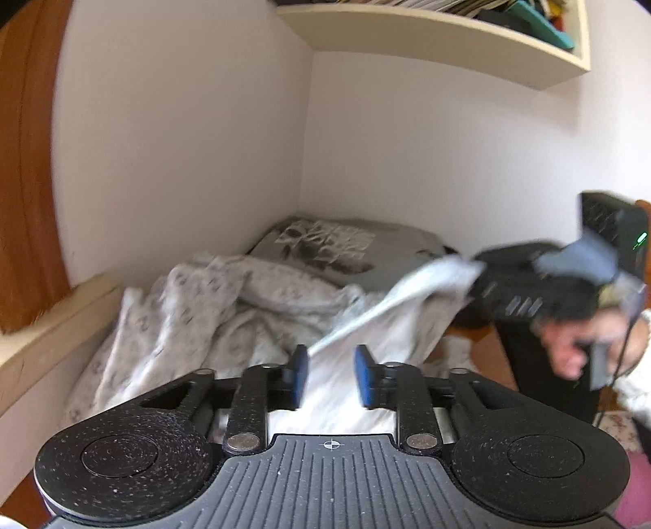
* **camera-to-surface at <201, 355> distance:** 20 centimeters
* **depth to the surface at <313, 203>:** 70 centimeters
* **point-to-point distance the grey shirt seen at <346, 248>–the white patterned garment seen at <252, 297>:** 27 centimeters
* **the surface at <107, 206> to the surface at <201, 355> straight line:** 16 centimeters
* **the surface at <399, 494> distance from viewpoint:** 5 centimeters
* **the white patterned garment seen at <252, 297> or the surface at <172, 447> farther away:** The white patterned garment seen at <252, 297>
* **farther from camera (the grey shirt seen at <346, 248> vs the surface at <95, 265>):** The grey shirt seen at <346, 248>
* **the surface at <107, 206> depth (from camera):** 21 centimeters
